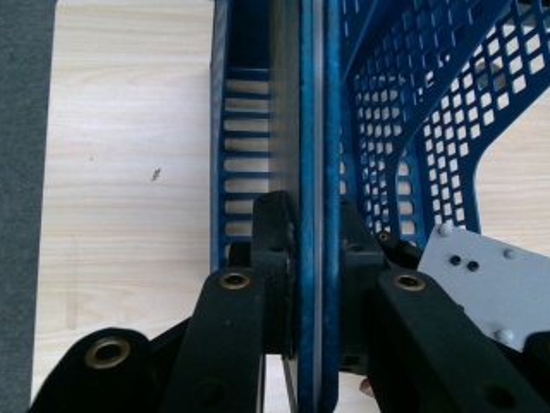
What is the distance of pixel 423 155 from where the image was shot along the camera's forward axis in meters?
0.44

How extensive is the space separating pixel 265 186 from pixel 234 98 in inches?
4.28

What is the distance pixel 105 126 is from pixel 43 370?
0.809ft

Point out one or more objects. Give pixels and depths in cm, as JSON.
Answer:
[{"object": "blue picture book", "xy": [313, 172], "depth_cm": 7.9}]

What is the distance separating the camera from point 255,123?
0.42 metres

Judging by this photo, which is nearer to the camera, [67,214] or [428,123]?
[67,214]

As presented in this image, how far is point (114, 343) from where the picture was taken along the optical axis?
2.36 inches

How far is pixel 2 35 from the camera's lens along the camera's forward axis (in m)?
1.00

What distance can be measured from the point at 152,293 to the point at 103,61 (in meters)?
0.26

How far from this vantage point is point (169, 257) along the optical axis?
38.0cm

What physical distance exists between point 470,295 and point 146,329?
0.30 meters

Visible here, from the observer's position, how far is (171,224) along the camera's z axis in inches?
15.25

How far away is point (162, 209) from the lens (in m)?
0.39

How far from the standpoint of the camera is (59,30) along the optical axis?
1.328 feet

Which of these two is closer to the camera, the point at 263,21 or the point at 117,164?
the point at 263,21

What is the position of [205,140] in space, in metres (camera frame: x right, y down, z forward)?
(-0.077, -0.074, 0.413)

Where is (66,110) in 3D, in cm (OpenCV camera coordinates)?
(-22.2, -10.2, 38.9)
